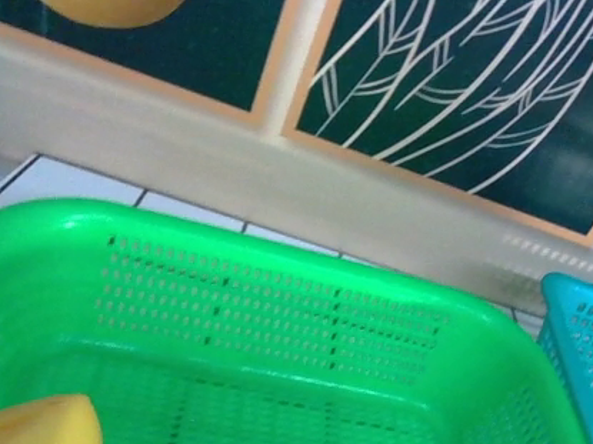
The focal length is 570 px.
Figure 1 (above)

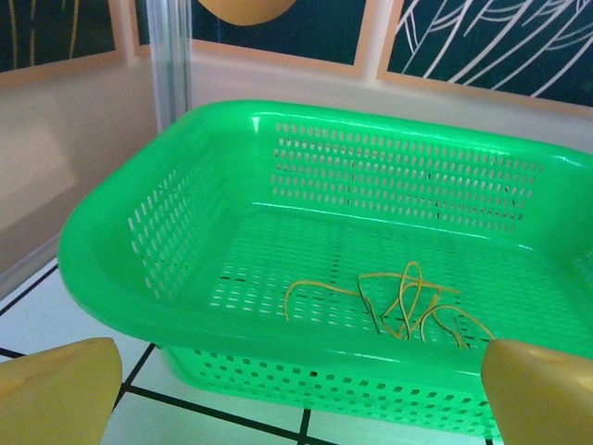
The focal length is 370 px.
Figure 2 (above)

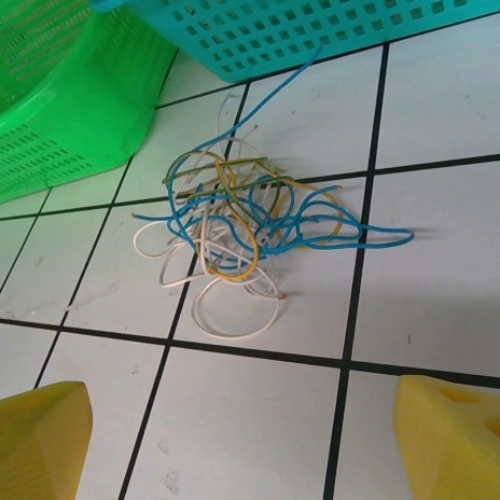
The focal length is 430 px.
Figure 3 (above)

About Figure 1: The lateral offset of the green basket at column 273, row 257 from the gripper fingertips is 6.6 centimetres to the left.
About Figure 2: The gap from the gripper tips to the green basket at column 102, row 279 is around 8.4 centimetres.
